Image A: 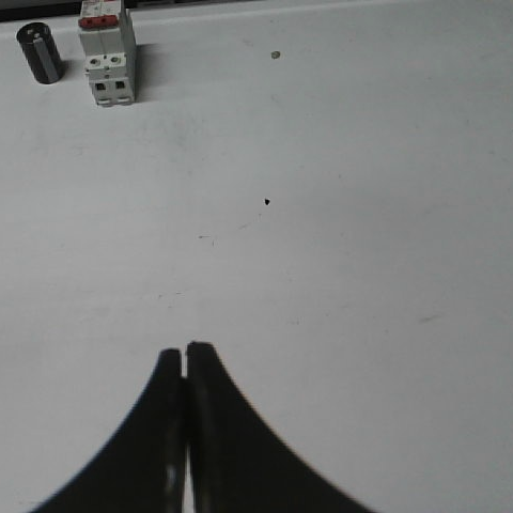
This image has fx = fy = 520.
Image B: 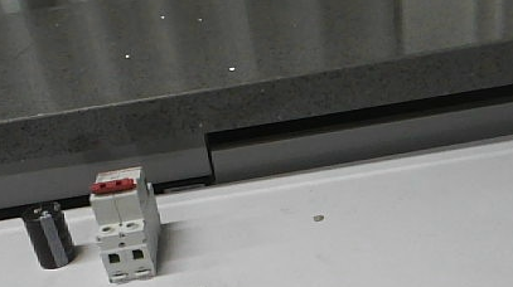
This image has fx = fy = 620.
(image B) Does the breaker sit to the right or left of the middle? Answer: Left.
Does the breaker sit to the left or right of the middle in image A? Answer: Left.
